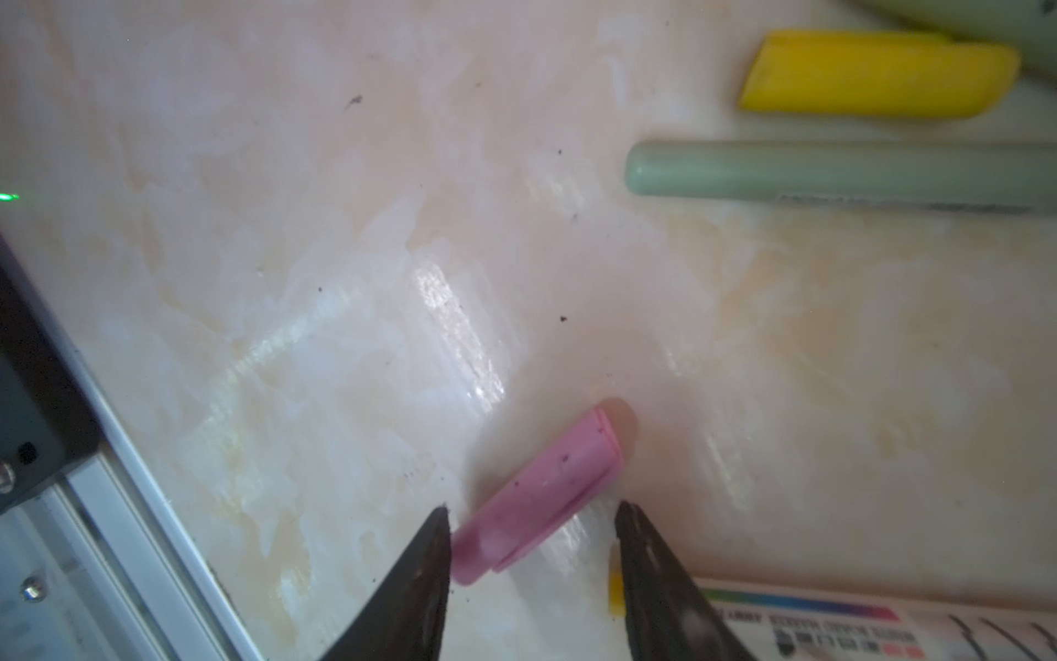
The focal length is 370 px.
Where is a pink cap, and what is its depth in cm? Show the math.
Location: (567, 476)
Edge pixels: (513, 477), (557, 528)
Size in pixels = sqrt((557 - 513)**2 + (528 - 477)**2) = 67 px
Real size ~ 1.7 cm
Depth = focal length * real size / size in pixels = 370 * 1.7 / 67 = 9.4 cm
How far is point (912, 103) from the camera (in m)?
0.07
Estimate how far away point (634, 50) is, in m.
0.08
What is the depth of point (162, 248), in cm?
11.2
